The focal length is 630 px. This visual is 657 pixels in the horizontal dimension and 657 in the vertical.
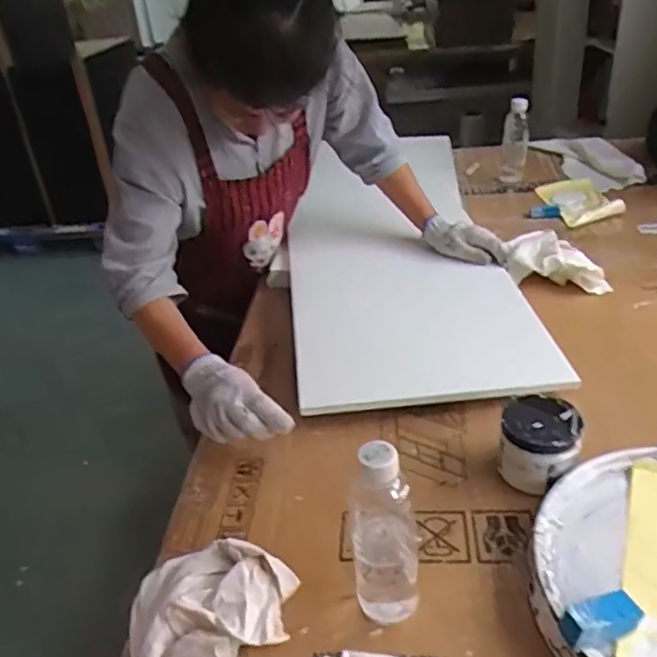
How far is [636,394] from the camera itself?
0.793 meters

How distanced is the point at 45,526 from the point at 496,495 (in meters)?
1.289

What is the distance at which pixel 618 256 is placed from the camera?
1096mm

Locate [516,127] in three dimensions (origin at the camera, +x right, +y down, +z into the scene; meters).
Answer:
(0.384, -0.409, 1.287)

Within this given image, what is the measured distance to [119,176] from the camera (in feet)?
2.577

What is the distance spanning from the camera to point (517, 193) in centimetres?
130.7

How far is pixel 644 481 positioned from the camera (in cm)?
63.7

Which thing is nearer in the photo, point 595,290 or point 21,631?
point 595,290

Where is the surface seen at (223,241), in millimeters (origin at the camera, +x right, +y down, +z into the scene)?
(-164, -135, 987)

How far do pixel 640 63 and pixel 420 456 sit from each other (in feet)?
4.972

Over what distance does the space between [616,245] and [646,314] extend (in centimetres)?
25.4

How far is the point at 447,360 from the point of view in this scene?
1129 millimetres

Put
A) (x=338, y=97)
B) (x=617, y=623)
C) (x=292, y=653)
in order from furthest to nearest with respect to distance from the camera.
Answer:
(x=338, y=97)
(x=292, y=653)
(x=617, y=623)

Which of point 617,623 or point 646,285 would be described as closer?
point 617,623

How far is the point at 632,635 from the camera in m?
0.510

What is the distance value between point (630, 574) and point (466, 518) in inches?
6.18

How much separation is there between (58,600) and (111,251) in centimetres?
108.1

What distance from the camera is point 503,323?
3.406ft

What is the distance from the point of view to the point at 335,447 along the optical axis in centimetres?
74.4

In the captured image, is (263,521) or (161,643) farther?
(263,521)

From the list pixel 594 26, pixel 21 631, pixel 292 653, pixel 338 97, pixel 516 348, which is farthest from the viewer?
pixel 594 26

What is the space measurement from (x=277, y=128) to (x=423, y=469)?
0.489 meters

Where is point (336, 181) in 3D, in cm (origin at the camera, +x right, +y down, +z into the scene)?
(1.4, -25.0, 107.3)
